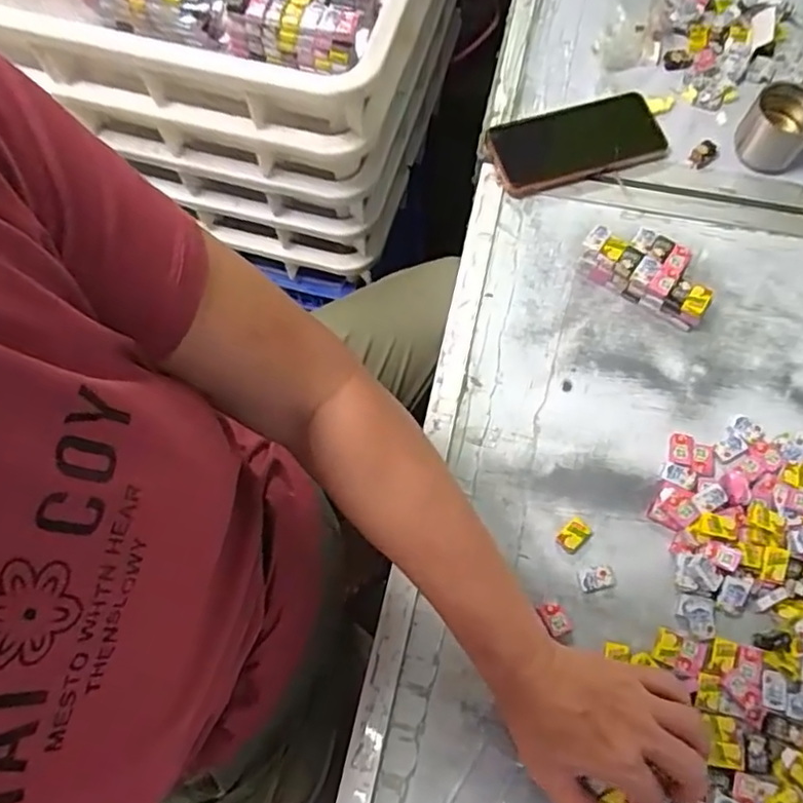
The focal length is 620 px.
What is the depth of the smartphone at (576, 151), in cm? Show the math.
Edge pixels: (493, 166), (657, 121)
Actual size across the line of sight ≈ 16.5 cm
Size in pixels = √((657 - 493)² + (166 - 121)²) = 170 px
Distance from the camera = focal length · actual size / size in pixels = 620 · 16.5 / 170 = 60.2 cm
